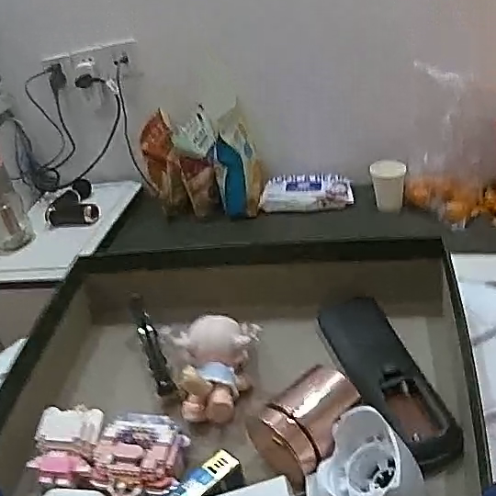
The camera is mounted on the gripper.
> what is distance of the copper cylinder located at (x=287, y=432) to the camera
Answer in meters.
0.285 meters
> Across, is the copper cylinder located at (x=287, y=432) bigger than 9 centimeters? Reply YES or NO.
NO
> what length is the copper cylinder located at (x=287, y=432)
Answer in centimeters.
6.3 centimeters
